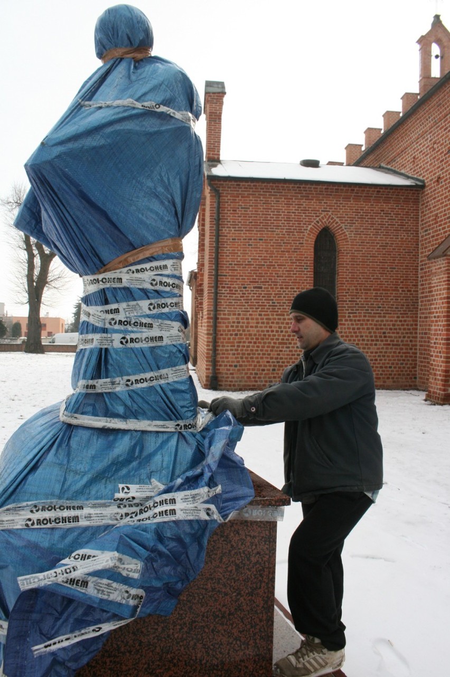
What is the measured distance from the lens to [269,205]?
12273mm

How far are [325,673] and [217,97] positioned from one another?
45.7ft

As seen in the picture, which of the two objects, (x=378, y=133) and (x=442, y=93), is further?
(x=378, y=133)

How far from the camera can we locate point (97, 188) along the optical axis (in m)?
1.73

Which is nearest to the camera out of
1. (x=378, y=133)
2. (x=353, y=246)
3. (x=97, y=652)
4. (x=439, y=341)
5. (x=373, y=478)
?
(x=97, y=652)

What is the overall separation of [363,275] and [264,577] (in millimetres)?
11437

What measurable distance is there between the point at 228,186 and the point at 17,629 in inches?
458

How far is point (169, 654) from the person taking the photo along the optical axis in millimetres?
1846

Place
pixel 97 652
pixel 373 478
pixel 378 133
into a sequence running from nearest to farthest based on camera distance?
pixel 97 652 → pixel 373 478 → pixel 378 133

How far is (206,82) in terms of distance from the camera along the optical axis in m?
13.5

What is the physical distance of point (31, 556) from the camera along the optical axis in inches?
60.3

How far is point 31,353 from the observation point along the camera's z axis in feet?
88.8

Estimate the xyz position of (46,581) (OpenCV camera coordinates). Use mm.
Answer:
(-510, 693, 1409)

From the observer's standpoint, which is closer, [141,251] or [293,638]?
[141,251]

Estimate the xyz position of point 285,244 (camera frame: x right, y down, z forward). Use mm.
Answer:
(1502, -2328, 12273)

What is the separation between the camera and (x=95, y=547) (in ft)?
4.83

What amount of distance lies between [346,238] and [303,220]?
1.21 metres

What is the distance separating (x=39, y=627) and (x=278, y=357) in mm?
10853

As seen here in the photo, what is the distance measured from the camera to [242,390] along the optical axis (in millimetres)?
12000

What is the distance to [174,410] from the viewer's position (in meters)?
1.82

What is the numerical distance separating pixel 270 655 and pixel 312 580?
34 centimetres

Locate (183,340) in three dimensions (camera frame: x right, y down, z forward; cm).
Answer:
(-16, 1, 190)

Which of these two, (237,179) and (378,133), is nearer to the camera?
(237,179)
